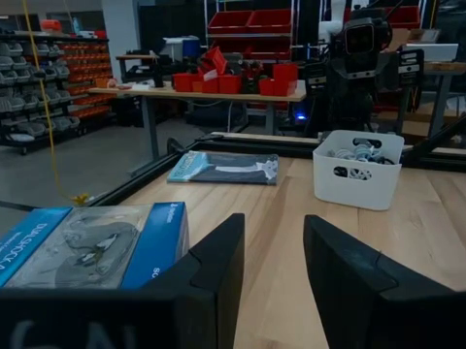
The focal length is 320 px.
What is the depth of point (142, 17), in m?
5.16
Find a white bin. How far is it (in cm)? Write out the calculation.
Location: (366, 193)
Edges: (313, 164), (398, 174)
Span in the image = sqrt((398 - 313)^2 + (174 - 164)^2) = 86 px
Real span ≈ 12.7 cm
Distance = focal length * real span / span in the image = 320 * 12.7 / 86 = 47.3 cm
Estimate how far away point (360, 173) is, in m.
0.49
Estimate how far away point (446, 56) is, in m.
2.04
